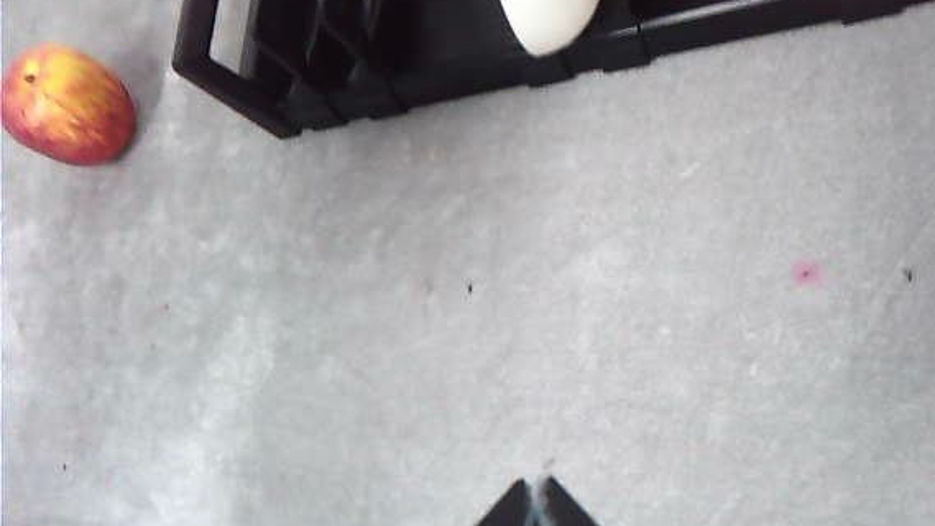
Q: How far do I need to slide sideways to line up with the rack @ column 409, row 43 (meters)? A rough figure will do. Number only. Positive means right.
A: -0.07
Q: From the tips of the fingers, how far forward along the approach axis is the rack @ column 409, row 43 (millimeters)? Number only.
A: 339
